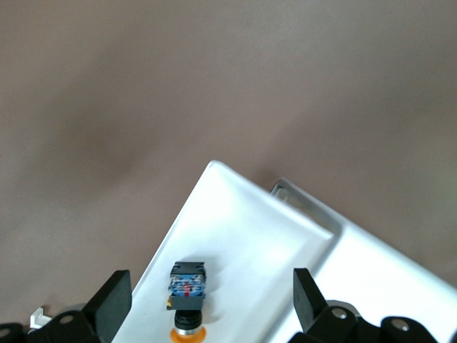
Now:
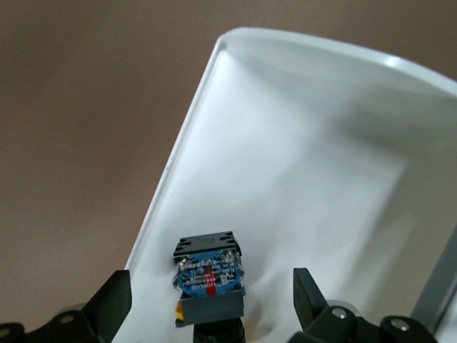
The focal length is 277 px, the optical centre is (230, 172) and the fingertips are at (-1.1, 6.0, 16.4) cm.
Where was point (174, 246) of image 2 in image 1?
[171, 266]
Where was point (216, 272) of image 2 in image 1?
[190, 285]
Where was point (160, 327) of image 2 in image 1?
[157, 308]
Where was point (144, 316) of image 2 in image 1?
[150, 301]
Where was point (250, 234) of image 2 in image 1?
[213, 265]
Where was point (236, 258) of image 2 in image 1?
[202, 279]
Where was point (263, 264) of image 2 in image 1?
[217, 282]
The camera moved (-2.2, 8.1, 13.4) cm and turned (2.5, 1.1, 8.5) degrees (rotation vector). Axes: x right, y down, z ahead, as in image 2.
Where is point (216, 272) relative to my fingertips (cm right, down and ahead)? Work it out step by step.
In image 1: (190, 285)
Lens distortion: small
Corrected for the turn = (190, 285) rotated by (-2.5, -1.1, -8.5) degrees = (202, 305)
Parallax in y = 305 - 272 = 33 px
Pixels from centre = 305 - 172 = 133 px
Depth = (focal length · move down - pixels from centre · move ahead) / parallax = (277 · 8.1 - 133 · 13.4) / 33 = (2243.7 - 1782.2) / 33 = 461.5 / 33 = 14.0 cm
Right of the camera = (x - centre x) · depth / focal length = (216 - 230) · 14.0 / 277 = -0.7 cm
Down from the camera = (y - centre y) · depth / focal length = (272 - 172) · 14.0 / 277 = 5.1 cm
From the fingertips = (right, down, depth) - fingertips = (-0.7, 5.1, 14.0) - (-1.1, 6.0, 16.4) = (0.4, -0.9, -2.4) cm
If I closed now, would that point be between the fingertips? maybe
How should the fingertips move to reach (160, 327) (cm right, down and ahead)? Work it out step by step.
In image 1: (157, 308)
Lens distortion: small, but there's too little parallax to triangulate reliably
Depth by eye ≈ 18.0 cm
Right of the camera = (x - centre x) · depth / focal length = (160 - 230) · 18.0 / 277 = -4.5 cm
Down from the camera = (y - centre y) · depth / focal length = (327 - 172) · 18.0 / 277 = 10.1 cm
From the fingertips = (right, down, depth) - fingertips = (-4.5, 10.1, 18.0) - (-1.1, 6.0, 16.4) = (-3.4, 4.1, 1.6) cm
If I closed now, would that point be between the fingertips? no
